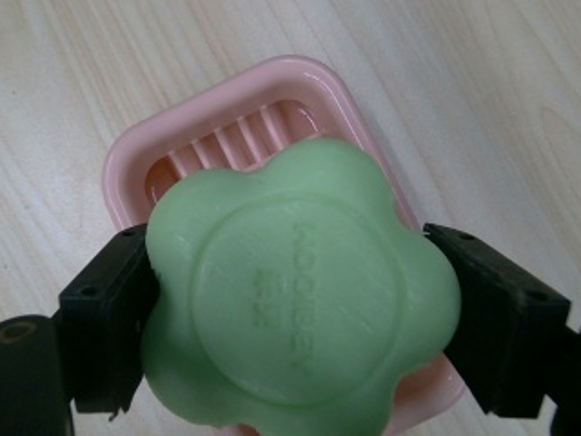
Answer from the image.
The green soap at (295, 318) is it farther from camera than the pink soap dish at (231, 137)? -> Nope
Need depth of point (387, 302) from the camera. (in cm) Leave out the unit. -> 7.0
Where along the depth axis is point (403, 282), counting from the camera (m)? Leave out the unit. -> 0.072
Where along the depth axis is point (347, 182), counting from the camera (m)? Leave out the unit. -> 0.073
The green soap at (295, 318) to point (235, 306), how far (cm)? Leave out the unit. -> 1.1
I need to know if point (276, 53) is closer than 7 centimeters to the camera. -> Nope
